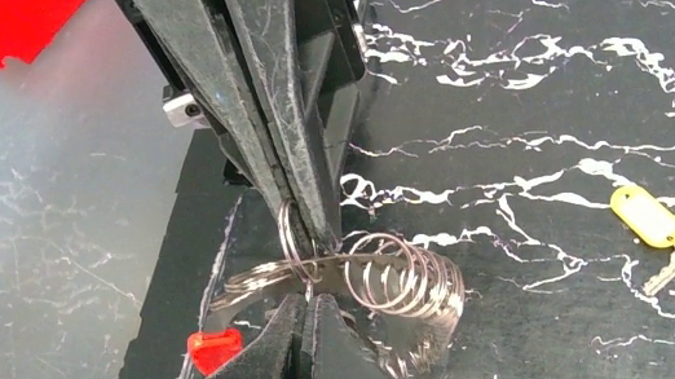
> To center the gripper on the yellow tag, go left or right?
Right.
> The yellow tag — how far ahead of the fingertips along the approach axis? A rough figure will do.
15cm.
